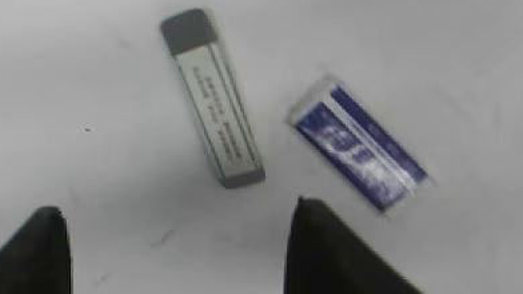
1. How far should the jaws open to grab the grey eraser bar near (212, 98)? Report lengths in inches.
0.7 in
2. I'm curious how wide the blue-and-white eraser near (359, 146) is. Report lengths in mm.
20 mm
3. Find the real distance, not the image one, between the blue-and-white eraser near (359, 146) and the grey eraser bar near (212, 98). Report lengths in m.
0.050 m
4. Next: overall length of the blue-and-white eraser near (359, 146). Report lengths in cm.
4.7 cm
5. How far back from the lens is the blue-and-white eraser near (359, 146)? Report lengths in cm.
21.4 cm
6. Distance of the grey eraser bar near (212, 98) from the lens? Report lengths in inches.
8.5 in
